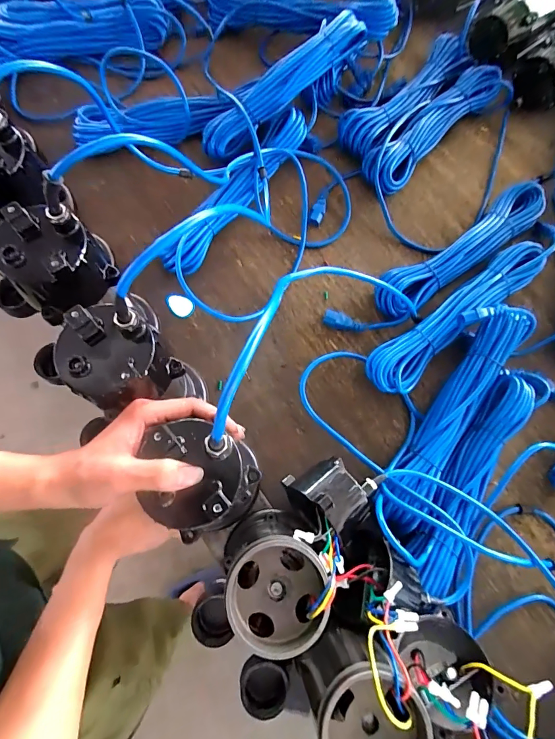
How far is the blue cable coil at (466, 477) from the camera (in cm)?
50.5
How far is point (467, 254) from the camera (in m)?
0.59
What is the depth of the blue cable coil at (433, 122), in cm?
67.4
